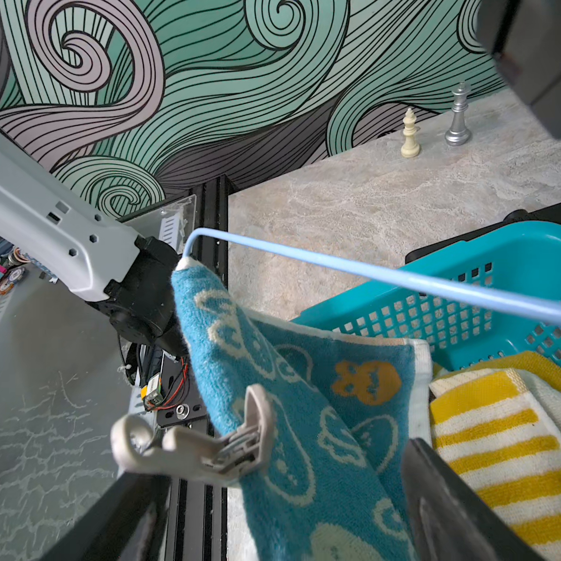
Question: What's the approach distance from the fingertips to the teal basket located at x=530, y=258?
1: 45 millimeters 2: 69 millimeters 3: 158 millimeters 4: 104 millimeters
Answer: 3

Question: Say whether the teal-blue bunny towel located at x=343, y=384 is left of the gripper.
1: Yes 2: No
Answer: 2

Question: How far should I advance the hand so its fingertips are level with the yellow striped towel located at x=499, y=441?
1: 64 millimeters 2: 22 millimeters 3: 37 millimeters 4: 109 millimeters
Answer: 1

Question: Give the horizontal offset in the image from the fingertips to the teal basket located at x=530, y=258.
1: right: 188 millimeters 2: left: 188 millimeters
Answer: 1

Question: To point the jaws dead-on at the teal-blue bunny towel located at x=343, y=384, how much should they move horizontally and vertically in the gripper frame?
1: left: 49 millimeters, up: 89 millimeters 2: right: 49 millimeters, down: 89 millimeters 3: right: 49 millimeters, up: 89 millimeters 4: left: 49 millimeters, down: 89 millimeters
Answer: 2

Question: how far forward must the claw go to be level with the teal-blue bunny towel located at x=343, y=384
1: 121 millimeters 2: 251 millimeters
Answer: 1

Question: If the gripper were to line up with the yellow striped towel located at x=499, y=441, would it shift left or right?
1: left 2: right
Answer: 2

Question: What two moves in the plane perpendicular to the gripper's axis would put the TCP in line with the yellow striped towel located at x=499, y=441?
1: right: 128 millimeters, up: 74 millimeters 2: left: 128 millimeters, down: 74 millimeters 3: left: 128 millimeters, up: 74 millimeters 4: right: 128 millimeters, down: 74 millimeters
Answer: 4

